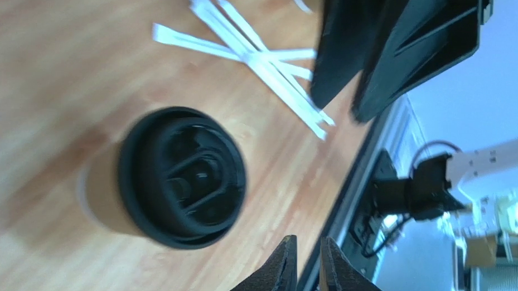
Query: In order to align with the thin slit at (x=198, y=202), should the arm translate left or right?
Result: left
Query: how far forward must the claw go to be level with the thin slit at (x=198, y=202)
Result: approx. 54 millimetres
